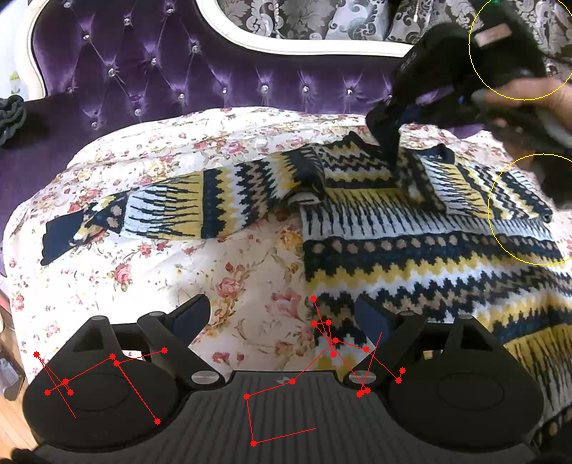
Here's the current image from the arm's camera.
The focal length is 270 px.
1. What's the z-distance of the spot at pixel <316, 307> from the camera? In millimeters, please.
167 mm
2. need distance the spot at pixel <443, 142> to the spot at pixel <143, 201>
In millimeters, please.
536 mm
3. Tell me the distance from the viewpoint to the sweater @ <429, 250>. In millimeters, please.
215 mm
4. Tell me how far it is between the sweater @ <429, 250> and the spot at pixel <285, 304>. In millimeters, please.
141 mm
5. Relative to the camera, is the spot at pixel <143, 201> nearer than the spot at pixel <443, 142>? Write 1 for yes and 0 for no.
1
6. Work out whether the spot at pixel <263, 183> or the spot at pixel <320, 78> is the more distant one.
The spot at pixel <320, 78>
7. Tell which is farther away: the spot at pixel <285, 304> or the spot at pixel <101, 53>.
The spot at pixel <101, 53>
